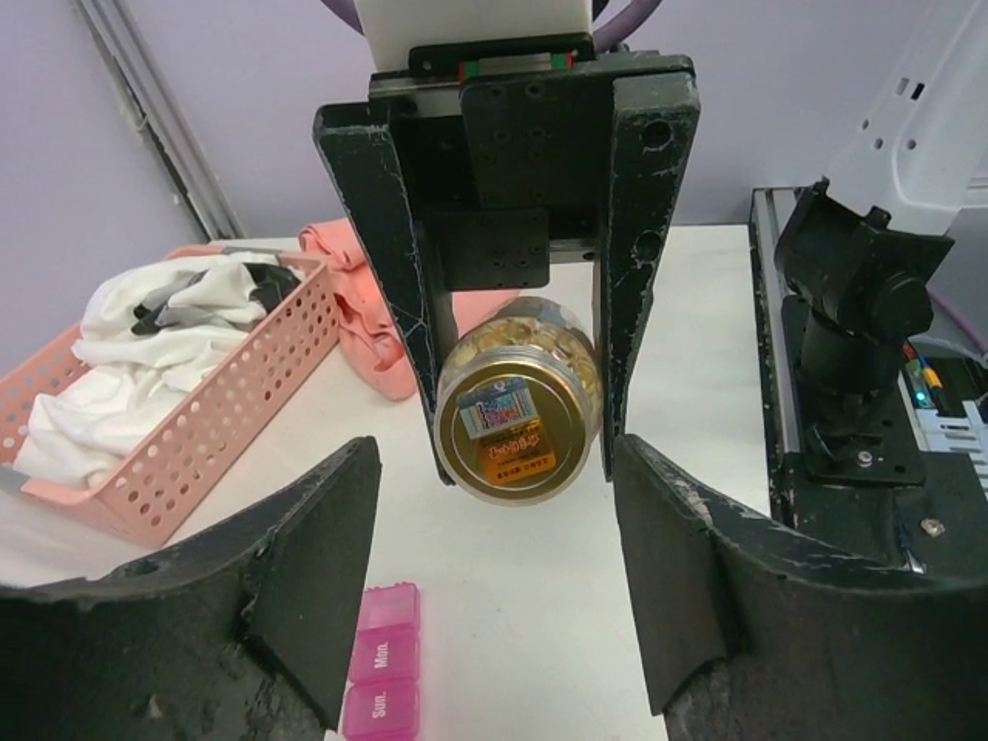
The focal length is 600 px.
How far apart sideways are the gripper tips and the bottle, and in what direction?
0.6 centimeters right
